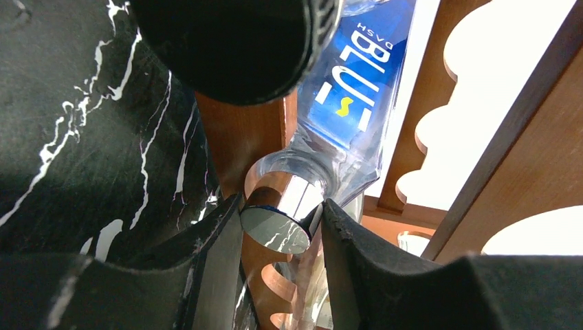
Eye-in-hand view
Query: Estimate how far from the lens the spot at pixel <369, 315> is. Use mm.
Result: around 66 mm
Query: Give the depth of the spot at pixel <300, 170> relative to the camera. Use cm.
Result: around 13.9 cm
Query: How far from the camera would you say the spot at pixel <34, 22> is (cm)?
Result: around 6.2 cm
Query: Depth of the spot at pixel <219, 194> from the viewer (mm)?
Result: around 168 mm
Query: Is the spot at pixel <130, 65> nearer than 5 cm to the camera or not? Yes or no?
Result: no
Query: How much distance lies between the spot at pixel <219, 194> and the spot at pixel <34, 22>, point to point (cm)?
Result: around 11.7 cm
